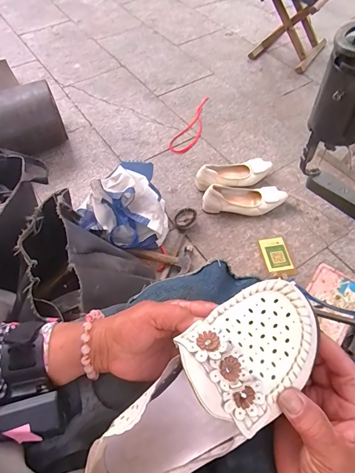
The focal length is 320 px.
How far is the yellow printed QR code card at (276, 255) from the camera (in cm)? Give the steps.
Edges: (270, 238), (282, 272)
Actual size parallel to the image plane ≈ 9.6 cm
Size in the image = √((282 - 270)² + (272 - 238)²) = 36 px
Distance = focal length × actual size / size in the image = 320 × 9.6 / 36 = 85.3 cm
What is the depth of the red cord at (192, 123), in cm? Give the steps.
Edges: (208, 98), (169, 149)
Actual size parallel to the image plane ≈ 23.4 cm
Size in the image = √((208 - 169)² + (149 - 98)²) = 64 px
Distance = focal length × actual size / size in the image = 320 × 23.4 / 64 = 117.0 cm
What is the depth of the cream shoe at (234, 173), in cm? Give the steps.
Edges: (195, 178), (272, 169)
Actual size parallel to the image plane ≈ 23.5 cm
Size in the image = √((272 - 195)² + (178 - 169)²) = 78 px
Distance = focal length × actual size / size in the image = 320 × 23.5 / 78 = 96.4 cm
